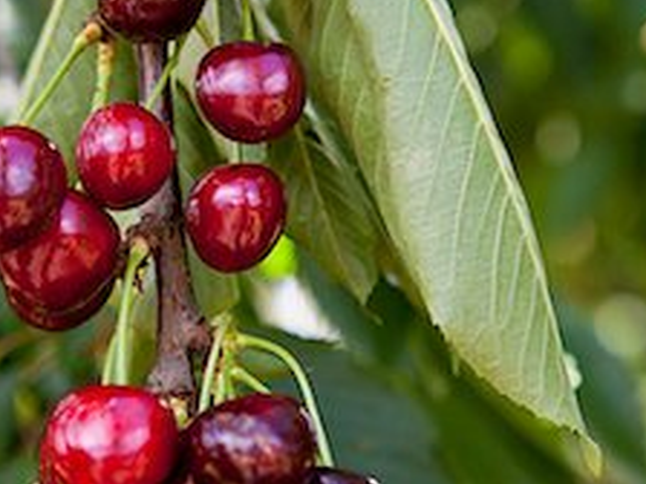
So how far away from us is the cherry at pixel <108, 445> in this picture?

~50.2 centimetres.

